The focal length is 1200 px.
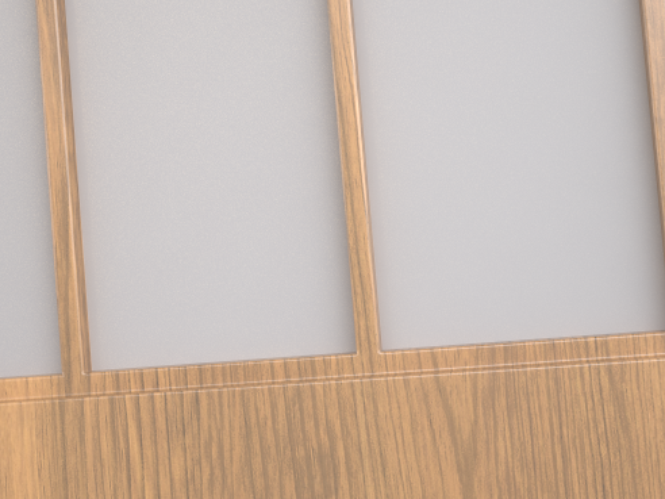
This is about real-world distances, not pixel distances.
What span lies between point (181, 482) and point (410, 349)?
0.37ft

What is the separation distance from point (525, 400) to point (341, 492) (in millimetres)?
87

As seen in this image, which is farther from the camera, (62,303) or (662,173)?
(62,303)

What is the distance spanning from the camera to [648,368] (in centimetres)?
49

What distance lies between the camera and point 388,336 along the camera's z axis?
3840mm

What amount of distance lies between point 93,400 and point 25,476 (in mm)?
46

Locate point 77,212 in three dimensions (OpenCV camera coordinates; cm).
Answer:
(-12, -2, 54)

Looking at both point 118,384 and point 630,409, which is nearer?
point 630,409

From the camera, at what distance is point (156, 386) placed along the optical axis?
1.74ft

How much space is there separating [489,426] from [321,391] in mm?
72

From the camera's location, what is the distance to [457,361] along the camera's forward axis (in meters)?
0.51

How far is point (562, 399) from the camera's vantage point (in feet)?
1.63

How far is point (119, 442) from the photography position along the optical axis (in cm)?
53

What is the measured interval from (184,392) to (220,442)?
27mm

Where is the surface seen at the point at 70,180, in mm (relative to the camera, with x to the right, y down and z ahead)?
(-118, -31, 538)

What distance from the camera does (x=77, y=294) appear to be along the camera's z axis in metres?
0.54

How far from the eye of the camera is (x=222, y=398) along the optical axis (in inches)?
20.4

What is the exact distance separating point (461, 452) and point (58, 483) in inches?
6.9

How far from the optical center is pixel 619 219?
3.67 metres

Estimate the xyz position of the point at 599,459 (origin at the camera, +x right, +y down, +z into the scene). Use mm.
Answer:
(109, 86, 496)

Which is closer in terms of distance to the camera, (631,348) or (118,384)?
(631,348)
